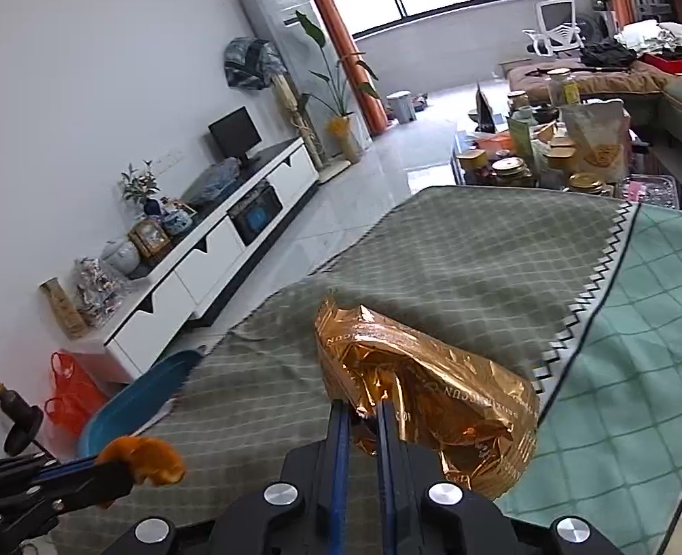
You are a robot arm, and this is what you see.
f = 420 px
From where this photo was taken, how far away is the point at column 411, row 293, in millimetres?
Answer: Around 271 millimetres.
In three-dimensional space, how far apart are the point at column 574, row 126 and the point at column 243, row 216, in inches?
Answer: It comes to 68.9 inches.
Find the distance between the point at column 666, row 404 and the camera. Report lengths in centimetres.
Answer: That's 14.6 centimetres.
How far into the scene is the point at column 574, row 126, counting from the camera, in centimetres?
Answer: I'd say 88.2 centimetres.
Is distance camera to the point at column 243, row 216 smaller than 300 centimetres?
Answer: yes
